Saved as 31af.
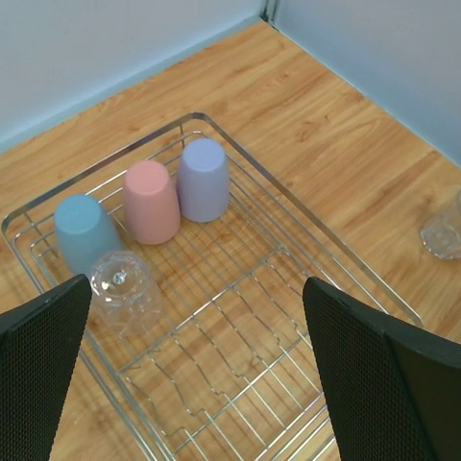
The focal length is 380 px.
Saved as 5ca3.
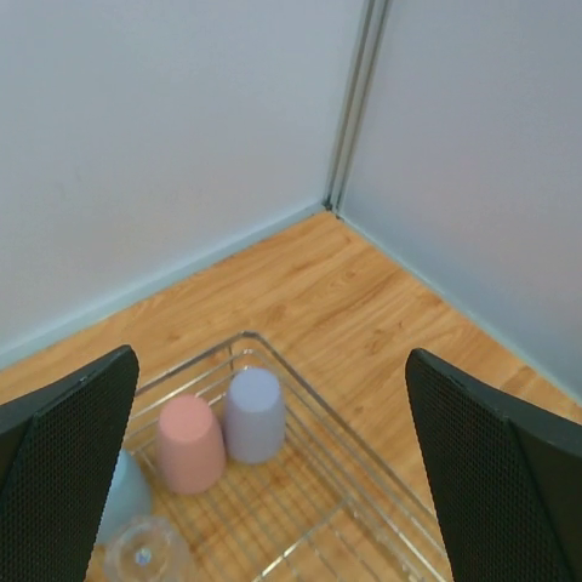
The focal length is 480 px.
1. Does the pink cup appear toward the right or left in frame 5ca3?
Left
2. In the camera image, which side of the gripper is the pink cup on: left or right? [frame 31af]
Left
